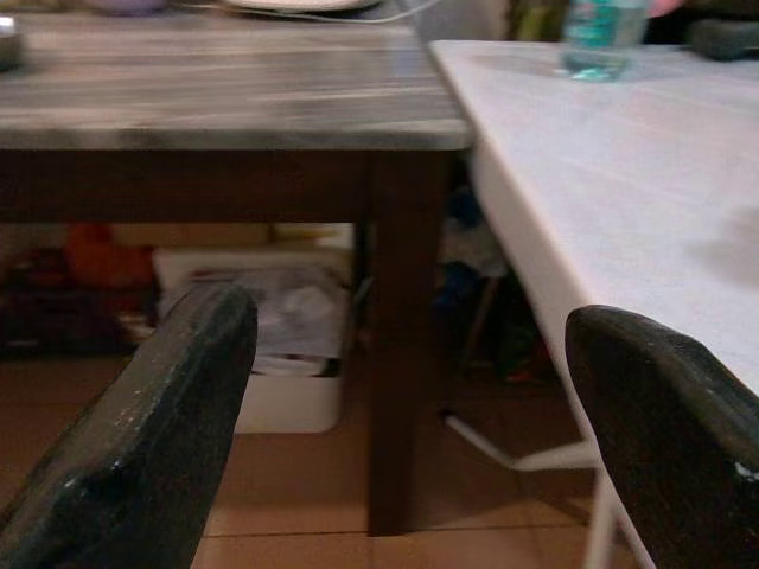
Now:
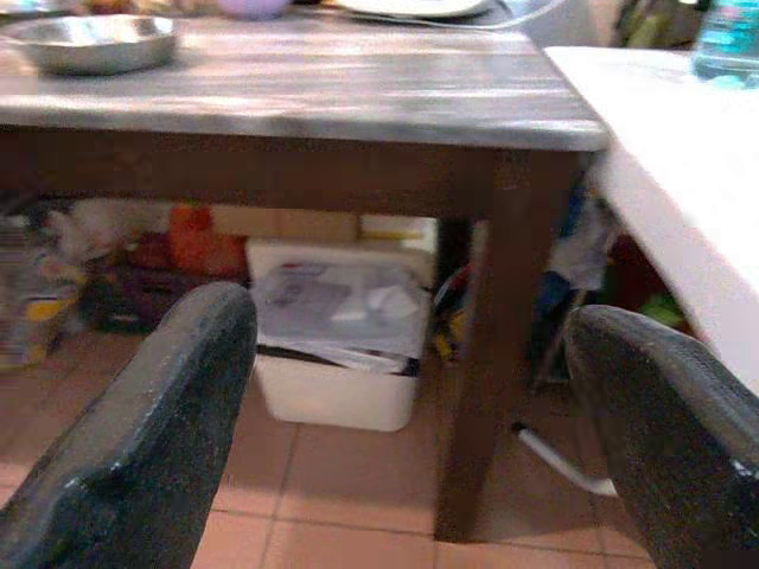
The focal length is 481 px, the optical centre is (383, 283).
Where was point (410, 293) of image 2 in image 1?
[328, 292]
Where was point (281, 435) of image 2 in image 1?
hidden
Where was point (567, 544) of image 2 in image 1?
[496, 522]
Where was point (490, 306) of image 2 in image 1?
[387, 306]
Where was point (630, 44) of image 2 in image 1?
[518, 36]
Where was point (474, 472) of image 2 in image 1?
[397, 466]
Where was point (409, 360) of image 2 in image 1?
[329, 361]
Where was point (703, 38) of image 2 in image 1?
[569, 32]
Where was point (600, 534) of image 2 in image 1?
[526, 507]
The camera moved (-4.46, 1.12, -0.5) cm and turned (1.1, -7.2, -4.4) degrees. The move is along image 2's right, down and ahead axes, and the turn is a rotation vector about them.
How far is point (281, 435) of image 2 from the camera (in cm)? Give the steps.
Same point in image 1: hidden, so can't triangulate
Depth by eye ≈ 95.2 cm
